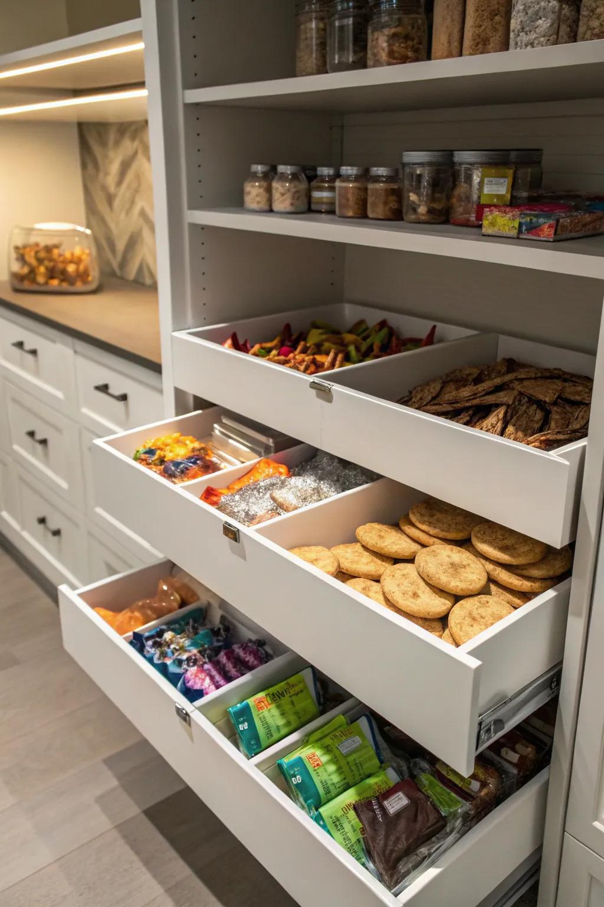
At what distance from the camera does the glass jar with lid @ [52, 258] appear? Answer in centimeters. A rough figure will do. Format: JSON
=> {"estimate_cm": 343}
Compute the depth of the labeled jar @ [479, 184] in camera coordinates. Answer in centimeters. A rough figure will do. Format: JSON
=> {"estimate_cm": 188}
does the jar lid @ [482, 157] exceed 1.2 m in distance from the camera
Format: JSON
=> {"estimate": true}
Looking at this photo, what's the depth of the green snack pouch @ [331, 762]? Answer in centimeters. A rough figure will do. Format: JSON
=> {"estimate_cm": 190}
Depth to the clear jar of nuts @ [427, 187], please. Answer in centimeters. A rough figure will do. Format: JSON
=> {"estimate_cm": 193}
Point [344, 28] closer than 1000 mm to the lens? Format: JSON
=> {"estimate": false}
